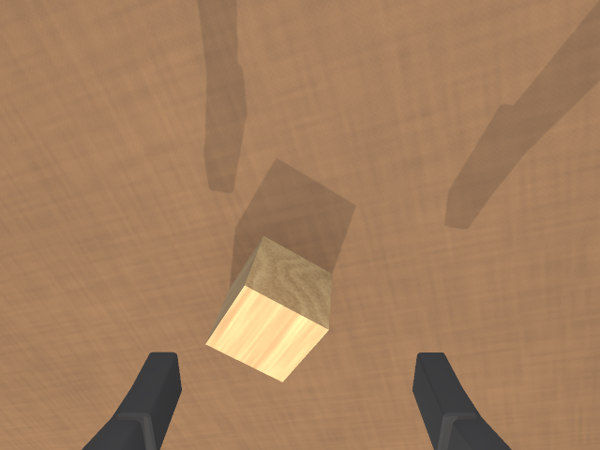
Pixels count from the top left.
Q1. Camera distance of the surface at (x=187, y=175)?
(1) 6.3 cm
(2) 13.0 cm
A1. 2

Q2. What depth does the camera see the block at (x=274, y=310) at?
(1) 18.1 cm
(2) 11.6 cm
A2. 2

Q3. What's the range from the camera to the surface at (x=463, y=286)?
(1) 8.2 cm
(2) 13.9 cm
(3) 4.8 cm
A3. 2

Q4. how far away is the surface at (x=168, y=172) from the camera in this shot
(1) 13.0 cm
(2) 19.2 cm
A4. 1

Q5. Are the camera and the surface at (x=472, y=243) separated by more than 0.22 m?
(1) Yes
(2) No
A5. 2

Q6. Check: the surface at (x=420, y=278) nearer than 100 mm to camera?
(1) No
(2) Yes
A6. 1

